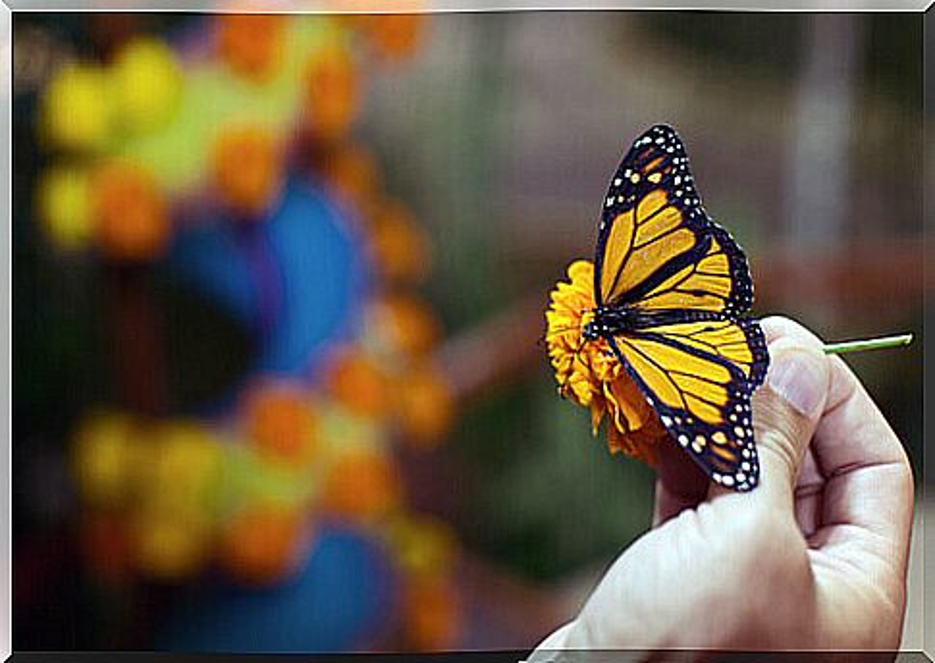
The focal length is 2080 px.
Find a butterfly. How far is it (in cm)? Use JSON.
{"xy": [679, 307], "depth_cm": 51.3}
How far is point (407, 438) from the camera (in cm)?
55.7
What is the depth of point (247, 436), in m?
0.557
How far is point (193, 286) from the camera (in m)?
0.556
